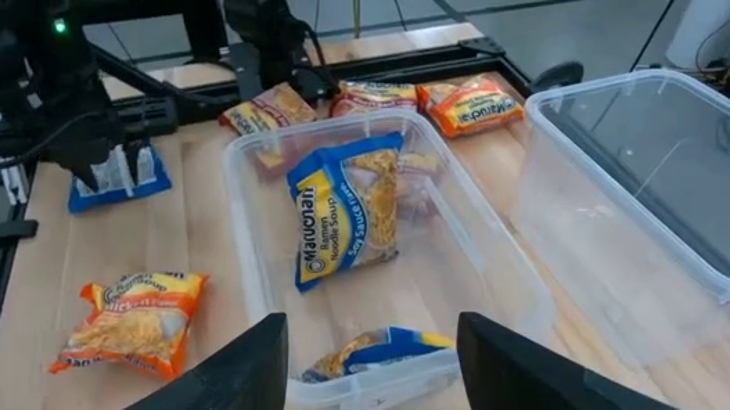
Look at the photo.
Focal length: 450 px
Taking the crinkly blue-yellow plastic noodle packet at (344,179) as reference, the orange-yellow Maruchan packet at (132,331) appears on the left side in the photo.
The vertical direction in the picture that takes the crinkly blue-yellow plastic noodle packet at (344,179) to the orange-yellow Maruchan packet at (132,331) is down.
